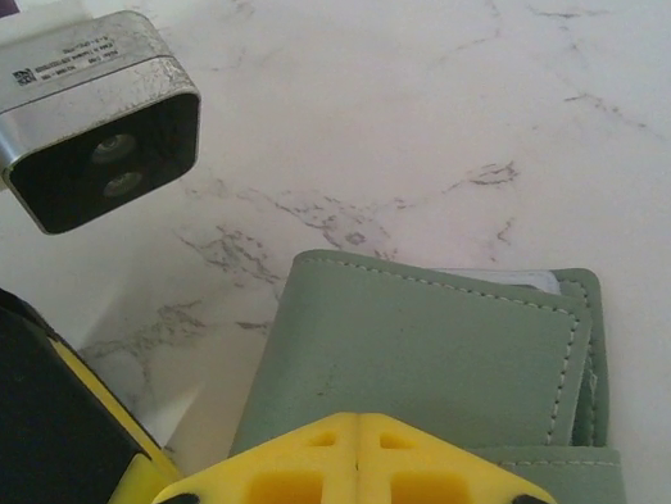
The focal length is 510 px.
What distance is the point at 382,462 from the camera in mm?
73

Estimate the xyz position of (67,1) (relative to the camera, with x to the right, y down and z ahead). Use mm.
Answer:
(-55, -51, 104)

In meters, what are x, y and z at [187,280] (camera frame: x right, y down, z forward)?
(-0.042, 0.008, 0.145)

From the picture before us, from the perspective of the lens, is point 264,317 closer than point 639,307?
No

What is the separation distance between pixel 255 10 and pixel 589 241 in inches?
6.00

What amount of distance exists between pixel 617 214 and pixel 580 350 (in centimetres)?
4.3

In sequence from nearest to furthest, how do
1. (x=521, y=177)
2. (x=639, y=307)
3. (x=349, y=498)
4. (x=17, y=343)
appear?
1. (x=349, y=498)
2. (x=17, y=343)
3. (x=639, y=307)
4. (x=521, y=177)

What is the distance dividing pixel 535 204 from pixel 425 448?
0.075m

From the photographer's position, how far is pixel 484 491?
0.211ft

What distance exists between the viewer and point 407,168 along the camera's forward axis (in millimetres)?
142

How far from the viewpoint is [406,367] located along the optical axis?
96mm

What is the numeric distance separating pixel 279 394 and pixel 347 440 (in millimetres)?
23

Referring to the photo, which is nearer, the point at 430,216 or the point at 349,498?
the point at 349,498

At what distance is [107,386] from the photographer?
135mm

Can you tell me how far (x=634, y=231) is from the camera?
0.379ft

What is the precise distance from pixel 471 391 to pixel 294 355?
3.5 cm

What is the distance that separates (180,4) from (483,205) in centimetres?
16.3

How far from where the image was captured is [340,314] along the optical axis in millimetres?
103

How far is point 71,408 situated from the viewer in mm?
84

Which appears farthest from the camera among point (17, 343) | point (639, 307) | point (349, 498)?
point (639, 307)

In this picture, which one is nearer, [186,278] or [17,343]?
[17,343]

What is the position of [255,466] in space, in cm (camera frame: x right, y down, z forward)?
(-1.1, 3.1, 7.2)

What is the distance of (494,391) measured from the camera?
0.092 metres
